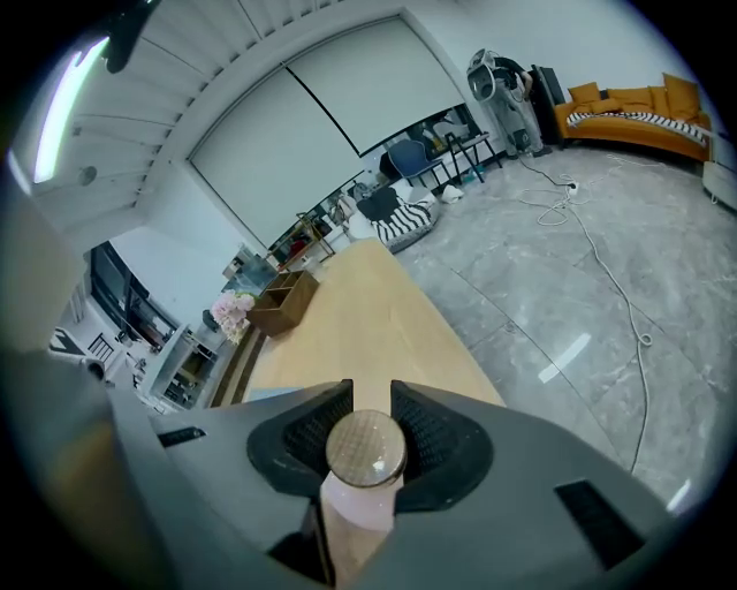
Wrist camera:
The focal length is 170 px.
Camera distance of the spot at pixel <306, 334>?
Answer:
approx. 401 mm
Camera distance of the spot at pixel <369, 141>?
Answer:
approx. 1715 mm
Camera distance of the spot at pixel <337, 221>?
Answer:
approx. 2013 mm
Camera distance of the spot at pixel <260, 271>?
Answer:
approx. 1897 mm
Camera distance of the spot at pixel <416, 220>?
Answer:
approx. 1356 mm
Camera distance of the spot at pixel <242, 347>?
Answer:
approx. 1928 mm
